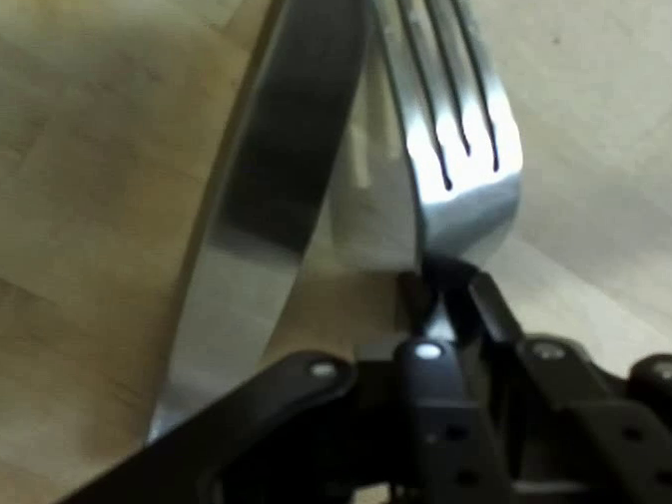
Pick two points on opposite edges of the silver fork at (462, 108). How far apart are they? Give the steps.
Real span ≈ 2.2 cm
Edges: (399, 121), (508, 100)
Span in the image = √((508 - 399)² + (121 - 100)²) = 111 px
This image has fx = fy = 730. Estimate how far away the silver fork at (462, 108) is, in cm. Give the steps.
Depth = focal length · real span / span in the image = 730 · 2.2 / 111 = 14.5 cm
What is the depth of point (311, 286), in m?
0.167
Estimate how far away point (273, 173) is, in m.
0.150
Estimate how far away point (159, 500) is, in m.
0.090
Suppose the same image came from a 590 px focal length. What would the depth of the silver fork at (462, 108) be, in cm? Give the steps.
Depth = focal length · real span / span in the image = 590 · 2.2 / 111 = 11.7 cm
